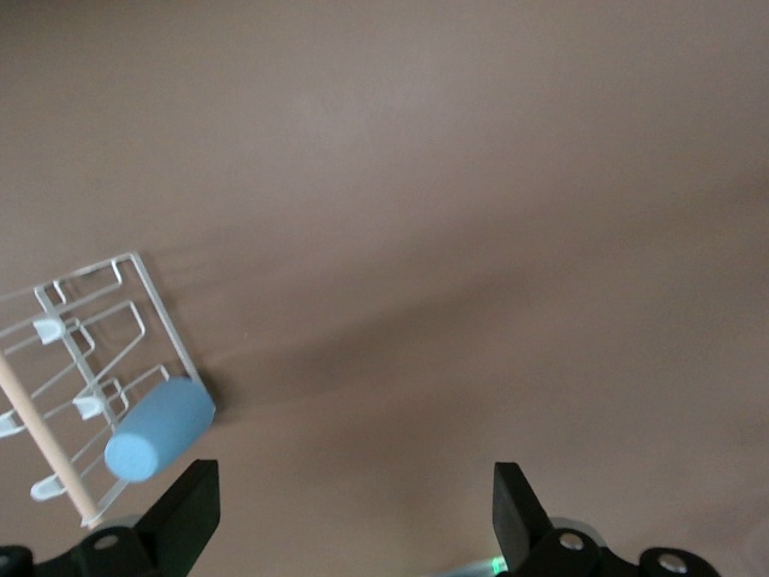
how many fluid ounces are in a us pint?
there are 16 us fluid ounces in a us pint.
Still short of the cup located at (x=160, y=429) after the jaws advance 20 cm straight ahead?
yep
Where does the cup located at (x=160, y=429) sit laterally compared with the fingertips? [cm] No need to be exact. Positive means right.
-23
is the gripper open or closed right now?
it's open, with a wide gap between the two black fingers.
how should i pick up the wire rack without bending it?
grip it gently by one of its sturdier outer bars and lift it slowly.
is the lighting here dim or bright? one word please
dim
